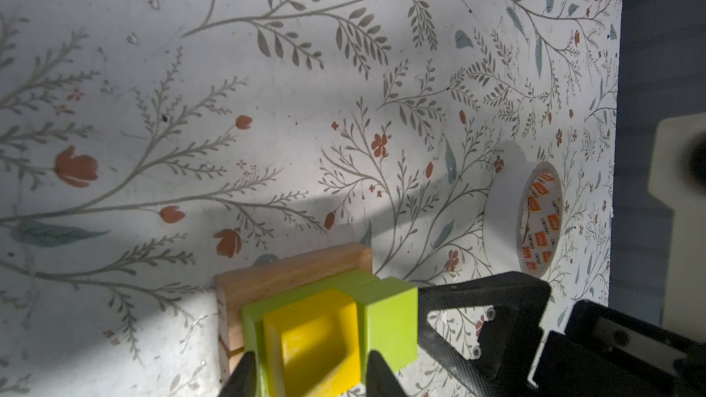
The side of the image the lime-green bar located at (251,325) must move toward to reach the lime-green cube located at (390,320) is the right.
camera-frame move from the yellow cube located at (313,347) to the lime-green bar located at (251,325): 2.1 cm to the left, 0.4 cm up and 0.8 cm forward
